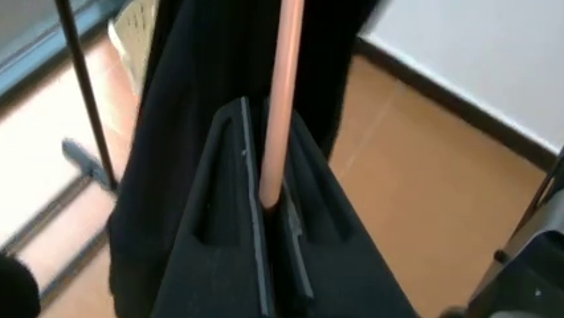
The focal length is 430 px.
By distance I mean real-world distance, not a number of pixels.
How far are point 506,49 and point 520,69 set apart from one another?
0.260ft

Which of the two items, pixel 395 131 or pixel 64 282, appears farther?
pixel 395 131

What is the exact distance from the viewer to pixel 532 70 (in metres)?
1.340

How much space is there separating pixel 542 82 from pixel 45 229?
146.1 cm

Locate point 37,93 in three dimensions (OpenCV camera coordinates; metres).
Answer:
(-0.730, -0.195, 1.192)

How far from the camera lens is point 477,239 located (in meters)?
1.367

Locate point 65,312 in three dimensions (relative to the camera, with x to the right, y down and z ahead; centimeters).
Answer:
(-51.1, 36.3, 97.5)

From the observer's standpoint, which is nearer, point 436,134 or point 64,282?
point 64,282

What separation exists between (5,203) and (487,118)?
1498 mm

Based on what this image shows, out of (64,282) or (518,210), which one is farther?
(518,210)

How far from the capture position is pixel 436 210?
4.505 ft

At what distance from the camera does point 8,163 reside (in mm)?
1096

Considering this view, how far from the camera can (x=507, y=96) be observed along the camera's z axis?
1449 mm

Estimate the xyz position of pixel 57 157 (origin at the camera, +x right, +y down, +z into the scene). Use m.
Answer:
(-0.633, -0.004, 1.142)

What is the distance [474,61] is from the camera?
55.56 inches

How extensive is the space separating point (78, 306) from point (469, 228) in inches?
43.91

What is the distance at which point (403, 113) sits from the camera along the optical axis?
149.6 cm

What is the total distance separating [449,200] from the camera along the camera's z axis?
1.399m

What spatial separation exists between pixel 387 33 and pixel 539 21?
0.430 metres

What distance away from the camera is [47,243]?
103.7cm

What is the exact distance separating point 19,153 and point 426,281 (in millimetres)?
1191
